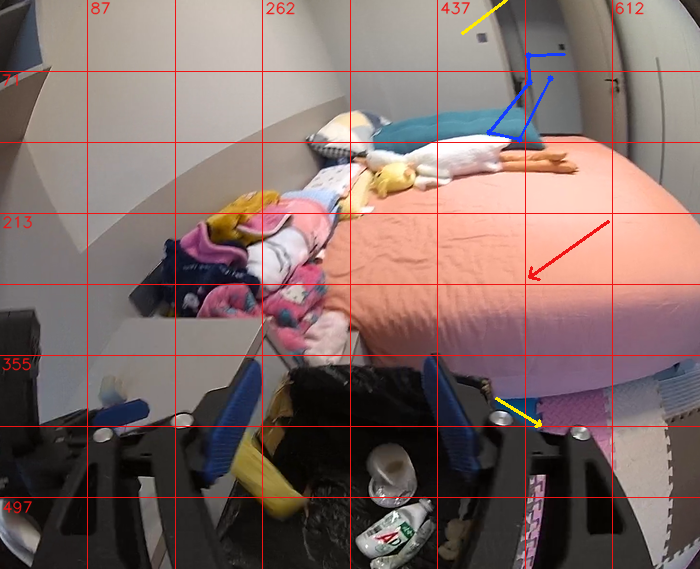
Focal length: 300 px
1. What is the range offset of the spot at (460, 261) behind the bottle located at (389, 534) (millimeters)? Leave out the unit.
506
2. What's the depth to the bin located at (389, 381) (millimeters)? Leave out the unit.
401
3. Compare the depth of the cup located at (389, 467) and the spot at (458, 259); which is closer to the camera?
cup located at (389, 467)
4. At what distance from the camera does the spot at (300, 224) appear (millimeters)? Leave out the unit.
936
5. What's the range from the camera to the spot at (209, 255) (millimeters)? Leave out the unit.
643
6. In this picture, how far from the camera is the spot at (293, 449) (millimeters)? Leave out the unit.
432
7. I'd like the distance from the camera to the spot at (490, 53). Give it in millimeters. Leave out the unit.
1744
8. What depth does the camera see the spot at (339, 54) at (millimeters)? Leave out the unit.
2086
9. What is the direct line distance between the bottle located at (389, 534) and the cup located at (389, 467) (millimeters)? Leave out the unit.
128
